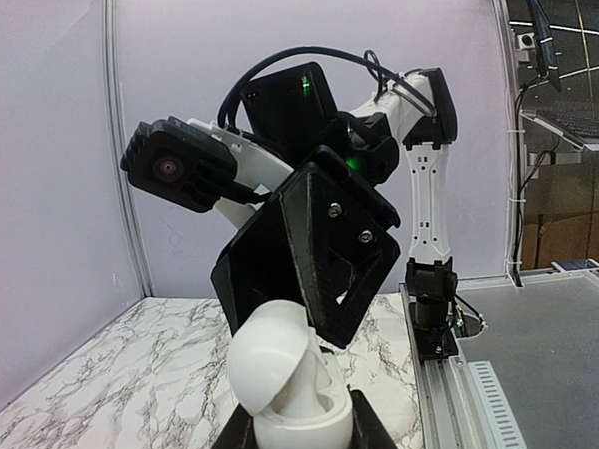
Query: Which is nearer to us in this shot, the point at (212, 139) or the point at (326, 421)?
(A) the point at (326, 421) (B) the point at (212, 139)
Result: (A) the point at (326, 421)
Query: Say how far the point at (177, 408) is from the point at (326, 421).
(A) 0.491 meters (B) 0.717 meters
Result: (A) 0.491 meters
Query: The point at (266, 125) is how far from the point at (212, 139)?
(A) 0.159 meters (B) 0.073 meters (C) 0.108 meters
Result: (B) 0.073 meters
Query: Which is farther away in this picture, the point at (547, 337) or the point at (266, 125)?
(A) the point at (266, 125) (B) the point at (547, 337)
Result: (B) the point at (547, 337)
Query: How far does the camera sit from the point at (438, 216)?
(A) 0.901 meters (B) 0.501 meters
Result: (B) 0.501 meters
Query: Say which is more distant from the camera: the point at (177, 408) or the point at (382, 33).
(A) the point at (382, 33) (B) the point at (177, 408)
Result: (A) the point at (382, 33)
